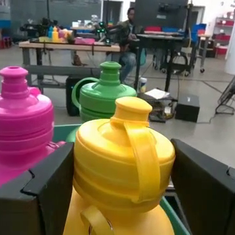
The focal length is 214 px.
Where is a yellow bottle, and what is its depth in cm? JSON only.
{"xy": [123, 165], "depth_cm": 8.2}
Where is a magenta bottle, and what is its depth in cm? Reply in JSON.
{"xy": [16, 140], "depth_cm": 13.2}
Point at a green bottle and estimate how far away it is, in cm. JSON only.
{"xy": [108, 88], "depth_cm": 17.5}
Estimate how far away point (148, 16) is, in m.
2.790
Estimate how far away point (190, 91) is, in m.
4.022
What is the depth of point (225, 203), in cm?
6.3
